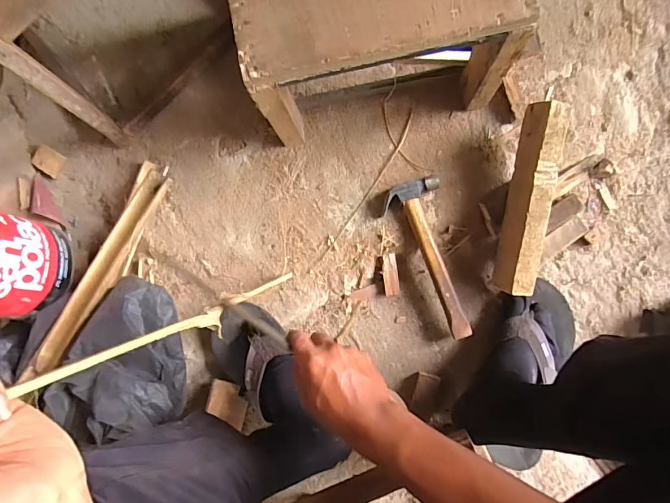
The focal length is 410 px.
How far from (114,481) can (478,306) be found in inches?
20.32

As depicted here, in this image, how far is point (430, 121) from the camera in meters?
0.65

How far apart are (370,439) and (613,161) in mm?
570

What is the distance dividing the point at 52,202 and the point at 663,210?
0.97 m

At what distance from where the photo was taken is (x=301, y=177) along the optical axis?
2.161 ft

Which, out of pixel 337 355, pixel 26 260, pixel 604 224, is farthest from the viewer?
pixel 604 224

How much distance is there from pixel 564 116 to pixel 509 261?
205mm

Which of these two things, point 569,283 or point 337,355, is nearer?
point 337,355

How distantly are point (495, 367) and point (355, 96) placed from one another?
0.45 metres

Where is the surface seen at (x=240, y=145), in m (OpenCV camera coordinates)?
(-0.153, -0.172, 0.674)

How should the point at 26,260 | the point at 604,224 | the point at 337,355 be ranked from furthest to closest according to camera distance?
the point at 604,224
the point at 26,260
the point at 337,355

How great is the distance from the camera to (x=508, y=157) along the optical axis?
63.3 centimetres

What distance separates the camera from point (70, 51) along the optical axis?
712 millimetres

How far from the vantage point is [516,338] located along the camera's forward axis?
22.76 inches

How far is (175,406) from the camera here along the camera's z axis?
575 millimetres

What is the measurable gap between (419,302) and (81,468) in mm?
503

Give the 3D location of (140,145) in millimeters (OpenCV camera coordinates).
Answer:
(-323, -176, 687)

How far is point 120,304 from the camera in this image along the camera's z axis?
0.57 metres

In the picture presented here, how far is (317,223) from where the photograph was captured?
25.54 inches

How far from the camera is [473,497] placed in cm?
30.9

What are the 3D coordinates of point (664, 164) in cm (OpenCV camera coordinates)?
(51.2, -13.5, 64.5)

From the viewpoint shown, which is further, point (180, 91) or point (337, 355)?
point (180, 91)

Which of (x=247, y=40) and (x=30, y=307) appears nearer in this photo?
(x=247, y=40)
